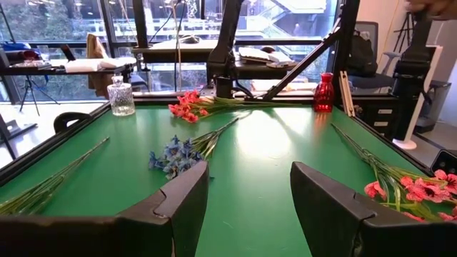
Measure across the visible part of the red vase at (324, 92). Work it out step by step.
Real span ≈ 5.4 cm
Edges: (315, 92), (333, 92)
Span in the image = 333 − 315 = 18 px
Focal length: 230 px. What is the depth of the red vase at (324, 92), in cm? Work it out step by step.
Distance from the camera = focal length × real span / span in the image = 230 × 5.4 / 18 = 69.0 cm
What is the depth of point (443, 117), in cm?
284.6
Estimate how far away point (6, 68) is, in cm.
182.3
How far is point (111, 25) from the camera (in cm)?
333.7
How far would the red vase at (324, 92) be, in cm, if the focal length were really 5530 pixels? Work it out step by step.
Distance from the camera = focal length × real span / span in the image = 5530 × 5.4 / 18 = 1659.0 cm
